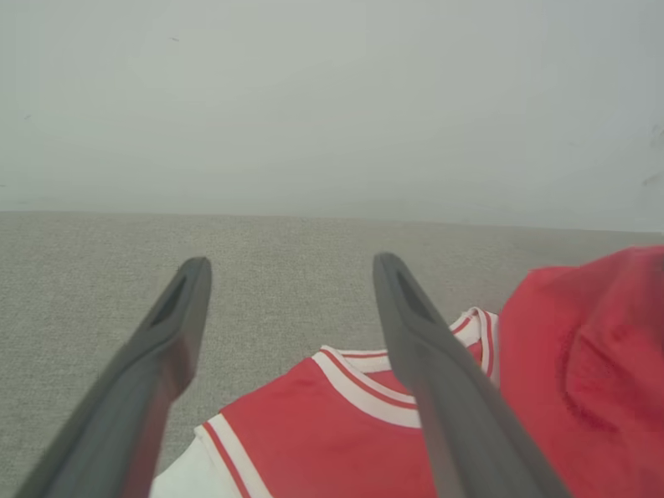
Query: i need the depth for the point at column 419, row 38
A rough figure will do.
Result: 57 cm
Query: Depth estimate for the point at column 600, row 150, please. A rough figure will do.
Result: 72 cm
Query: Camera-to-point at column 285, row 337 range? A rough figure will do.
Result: 30 cm
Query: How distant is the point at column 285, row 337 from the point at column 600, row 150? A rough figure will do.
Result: 70 cm
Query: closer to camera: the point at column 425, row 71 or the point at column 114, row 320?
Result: the point at column 114, row 320
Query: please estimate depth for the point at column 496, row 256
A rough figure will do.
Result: 45 cm
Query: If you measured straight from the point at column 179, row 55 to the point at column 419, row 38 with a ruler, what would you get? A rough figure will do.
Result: 33 cm
